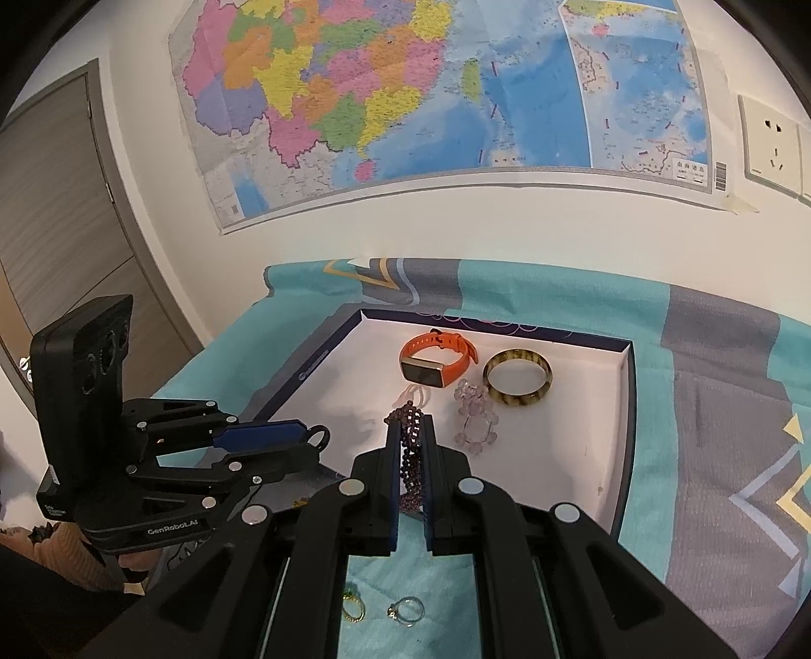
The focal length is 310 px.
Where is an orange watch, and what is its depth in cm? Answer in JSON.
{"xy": [432, 374], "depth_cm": 26.9}
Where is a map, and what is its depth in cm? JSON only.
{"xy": [305, 99], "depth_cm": 31.1}
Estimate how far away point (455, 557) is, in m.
0.161
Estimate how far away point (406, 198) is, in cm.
35.9
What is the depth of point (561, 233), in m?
0.286
